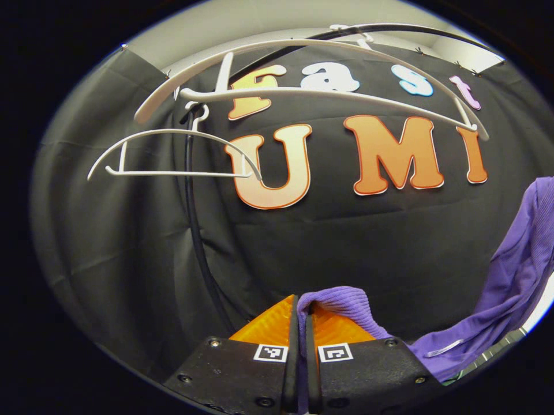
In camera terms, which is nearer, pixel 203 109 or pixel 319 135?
pixel 203 109

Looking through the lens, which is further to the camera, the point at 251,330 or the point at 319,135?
the point at 319,135

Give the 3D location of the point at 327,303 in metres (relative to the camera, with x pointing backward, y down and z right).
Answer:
(-0.099, 0.069, 0.030)

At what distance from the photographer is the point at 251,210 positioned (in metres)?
0.71

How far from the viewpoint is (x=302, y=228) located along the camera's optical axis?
0.65 m

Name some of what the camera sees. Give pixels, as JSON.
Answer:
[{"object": "white hangers", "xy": [310, 91]}]

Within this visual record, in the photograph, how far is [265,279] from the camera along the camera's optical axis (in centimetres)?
72.4

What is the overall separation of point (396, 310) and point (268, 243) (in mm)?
647

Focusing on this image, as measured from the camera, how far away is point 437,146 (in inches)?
17.56

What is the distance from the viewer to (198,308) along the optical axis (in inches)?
22.62

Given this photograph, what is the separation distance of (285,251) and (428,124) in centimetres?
78.9

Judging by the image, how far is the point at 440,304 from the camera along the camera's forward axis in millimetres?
467

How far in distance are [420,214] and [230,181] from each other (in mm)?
746

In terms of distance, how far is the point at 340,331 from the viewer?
0.08 meters

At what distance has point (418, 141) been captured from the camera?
46.9 cm

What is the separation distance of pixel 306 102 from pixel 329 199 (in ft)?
1.42

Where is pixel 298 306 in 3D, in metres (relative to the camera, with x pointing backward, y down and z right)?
(-0.107, 0.076, 0.012)

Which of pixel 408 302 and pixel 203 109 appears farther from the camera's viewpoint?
pixel 408 302
